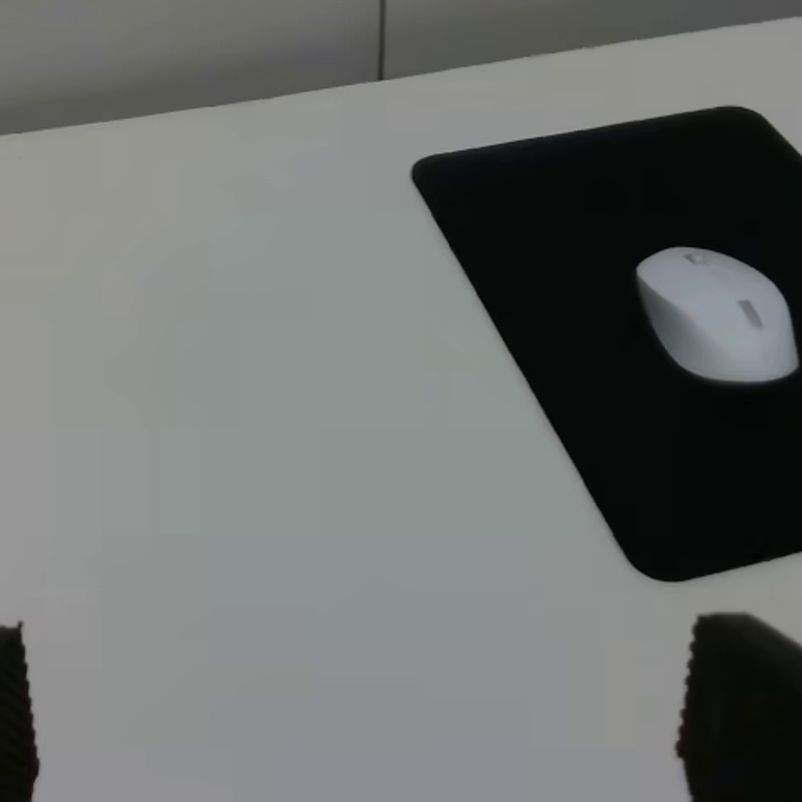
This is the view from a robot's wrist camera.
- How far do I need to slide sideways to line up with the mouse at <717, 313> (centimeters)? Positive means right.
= 19.0
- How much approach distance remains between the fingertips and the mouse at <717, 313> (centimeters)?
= 37.2
